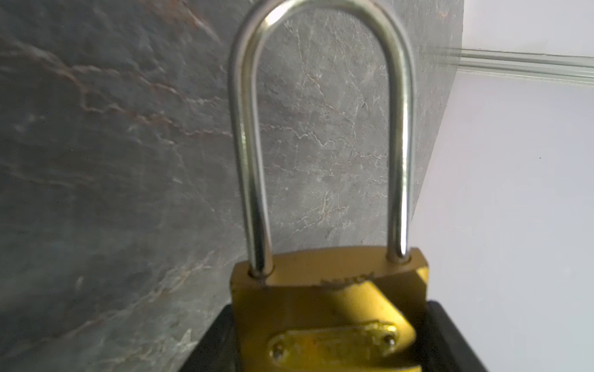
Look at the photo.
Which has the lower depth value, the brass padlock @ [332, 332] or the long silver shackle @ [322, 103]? brass padlock
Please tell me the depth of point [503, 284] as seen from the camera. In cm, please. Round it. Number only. 50
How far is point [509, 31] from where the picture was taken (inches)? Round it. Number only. 20
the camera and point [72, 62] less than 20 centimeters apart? Yes.
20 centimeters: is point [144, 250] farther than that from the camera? No.
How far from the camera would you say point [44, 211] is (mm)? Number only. 80
